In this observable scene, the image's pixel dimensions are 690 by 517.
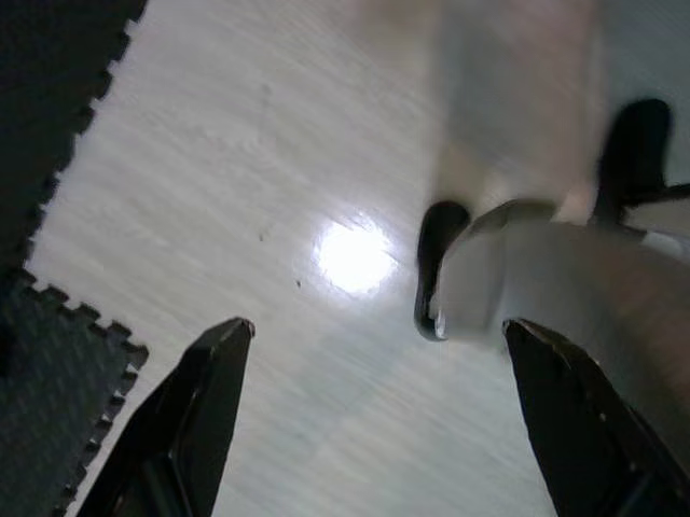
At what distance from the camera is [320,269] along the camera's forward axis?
586mm

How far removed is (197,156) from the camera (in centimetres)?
55.1

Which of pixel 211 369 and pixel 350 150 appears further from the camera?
pixel 350 150

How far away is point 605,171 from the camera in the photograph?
54.5 centimetres

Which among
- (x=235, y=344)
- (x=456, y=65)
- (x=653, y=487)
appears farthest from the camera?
(x=456, y=65)

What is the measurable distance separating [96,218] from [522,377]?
0.594m

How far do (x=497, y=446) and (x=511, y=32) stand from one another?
1.771ft

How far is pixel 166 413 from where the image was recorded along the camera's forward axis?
73 millimetres

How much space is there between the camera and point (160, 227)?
574 millimetres

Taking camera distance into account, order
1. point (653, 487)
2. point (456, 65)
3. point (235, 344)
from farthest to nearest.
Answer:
point (456, 65), point (235, 344), point (653, 487)

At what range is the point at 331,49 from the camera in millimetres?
520

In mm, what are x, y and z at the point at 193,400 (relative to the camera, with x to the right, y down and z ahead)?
(-27, 25, 76)

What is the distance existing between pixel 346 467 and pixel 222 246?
361 mm

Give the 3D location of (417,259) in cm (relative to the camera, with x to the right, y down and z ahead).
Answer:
(9.2, 0.1, 57.9)

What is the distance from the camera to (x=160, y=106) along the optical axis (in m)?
0.537

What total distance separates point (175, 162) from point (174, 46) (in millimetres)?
134

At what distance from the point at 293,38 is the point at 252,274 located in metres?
0.295

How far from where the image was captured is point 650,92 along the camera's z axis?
0.514 metres

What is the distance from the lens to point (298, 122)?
543 mm

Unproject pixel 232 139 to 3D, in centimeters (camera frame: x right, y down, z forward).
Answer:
(-14.3, -14.8, 54.8)

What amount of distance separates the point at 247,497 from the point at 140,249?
1.305ft

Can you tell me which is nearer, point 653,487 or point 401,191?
point 653,487
